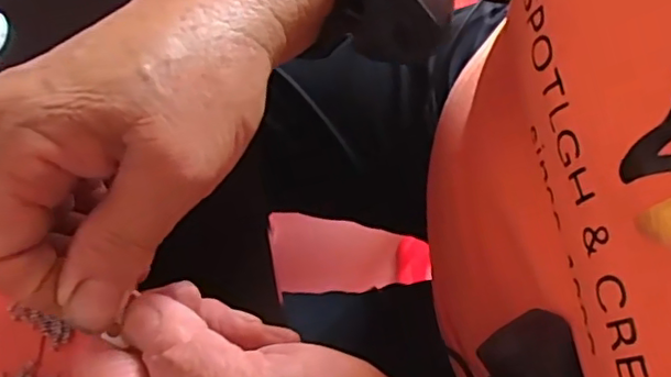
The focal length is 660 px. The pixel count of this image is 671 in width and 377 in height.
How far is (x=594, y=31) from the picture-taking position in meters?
0.198

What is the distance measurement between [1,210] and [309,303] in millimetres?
327

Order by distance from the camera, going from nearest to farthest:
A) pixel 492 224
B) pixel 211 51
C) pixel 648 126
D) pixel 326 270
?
pixel 648 126
pixel 211 51
pixel 492 224
pixel 326 270

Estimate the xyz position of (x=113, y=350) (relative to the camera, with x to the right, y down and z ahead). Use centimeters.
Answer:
(-6.9, 5.1, 20.7)

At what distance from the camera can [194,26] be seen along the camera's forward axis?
0.664 ft

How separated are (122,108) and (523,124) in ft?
0.466

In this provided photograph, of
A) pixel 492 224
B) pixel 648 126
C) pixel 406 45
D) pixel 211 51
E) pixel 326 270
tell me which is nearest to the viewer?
pixel 648 126

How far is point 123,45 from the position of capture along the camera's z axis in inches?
7.71

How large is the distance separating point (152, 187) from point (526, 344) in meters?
0.137

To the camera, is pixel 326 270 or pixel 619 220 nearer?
pixel 619 220

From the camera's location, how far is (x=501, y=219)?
0.288 meters

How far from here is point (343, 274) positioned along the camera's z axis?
3.416 ft

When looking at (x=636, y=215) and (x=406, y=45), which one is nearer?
(x=636, y=215)

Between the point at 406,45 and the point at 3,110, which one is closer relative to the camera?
the point at 3,110

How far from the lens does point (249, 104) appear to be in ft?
0.689

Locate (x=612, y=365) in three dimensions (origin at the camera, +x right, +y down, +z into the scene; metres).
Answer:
(0.085, 0.054, 0.196)

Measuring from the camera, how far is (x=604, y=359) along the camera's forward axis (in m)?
0.200

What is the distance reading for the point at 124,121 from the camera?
0.621 feet

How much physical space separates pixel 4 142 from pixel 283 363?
99 millimetres

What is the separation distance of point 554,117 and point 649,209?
1.95 inches

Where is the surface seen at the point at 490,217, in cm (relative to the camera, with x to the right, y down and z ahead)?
(7.3, 1.3, 30.4)

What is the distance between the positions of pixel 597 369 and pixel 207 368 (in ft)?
0.401

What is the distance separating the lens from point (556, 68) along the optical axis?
0.212m
